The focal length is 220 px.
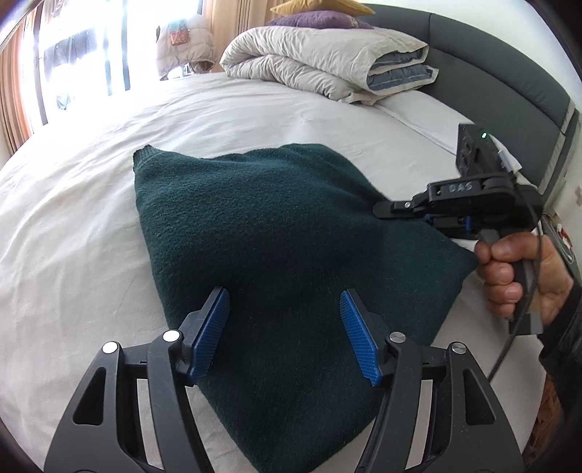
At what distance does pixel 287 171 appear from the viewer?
201mm

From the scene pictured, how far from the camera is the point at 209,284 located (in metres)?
0.12

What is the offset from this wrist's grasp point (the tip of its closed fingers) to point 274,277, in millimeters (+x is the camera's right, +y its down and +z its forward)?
(-8, -9, 8)

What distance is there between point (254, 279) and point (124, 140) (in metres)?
0.38

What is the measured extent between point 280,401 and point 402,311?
3.97 inches

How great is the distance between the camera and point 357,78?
1.927 ft

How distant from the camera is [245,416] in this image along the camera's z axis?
0.09 metres

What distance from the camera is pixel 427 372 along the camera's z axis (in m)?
0.06

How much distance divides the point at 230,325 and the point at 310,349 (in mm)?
49

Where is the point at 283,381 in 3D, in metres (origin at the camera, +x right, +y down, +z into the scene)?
(-0.002, 0.082, 0.107)

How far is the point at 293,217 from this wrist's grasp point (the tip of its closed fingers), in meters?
0.06

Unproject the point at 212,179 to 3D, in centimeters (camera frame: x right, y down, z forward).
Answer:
(-6.2, -4.6, 17.3)

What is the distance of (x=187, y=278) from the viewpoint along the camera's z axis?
122mm

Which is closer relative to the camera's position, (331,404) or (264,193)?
(331,404)

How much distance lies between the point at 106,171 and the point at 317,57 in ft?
2.61

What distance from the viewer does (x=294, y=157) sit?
22.8cm

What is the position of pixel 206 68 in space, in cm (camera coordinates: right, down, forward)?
(-75.0, -155.6, 154.4)

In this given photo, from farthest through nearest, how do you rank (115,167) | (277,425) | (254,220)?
(115,167) → (254,220) → (277,425)

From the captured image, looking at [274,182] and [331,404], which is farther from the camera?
[274,182]

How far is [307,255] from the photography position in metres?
0.15

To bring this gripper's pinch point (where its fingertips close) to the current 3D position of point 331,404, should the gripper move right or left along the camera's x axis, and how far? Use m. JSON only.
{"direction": "right", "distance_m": 0.025}

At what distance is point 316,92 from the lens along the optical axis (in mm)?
698

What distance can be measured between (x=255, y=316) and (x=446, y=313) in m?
0.14

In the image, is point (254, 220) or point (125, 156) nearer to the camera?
point (254, 220)

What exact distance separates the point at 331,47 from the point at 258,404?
2.981 feet

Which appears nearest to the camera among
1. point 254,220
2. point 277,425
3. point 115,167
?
point 277,425

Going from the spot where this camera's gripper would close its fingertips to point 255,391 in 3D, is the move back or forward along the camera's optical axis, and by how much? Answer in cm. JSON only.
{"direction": "back", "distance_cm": 2.9}
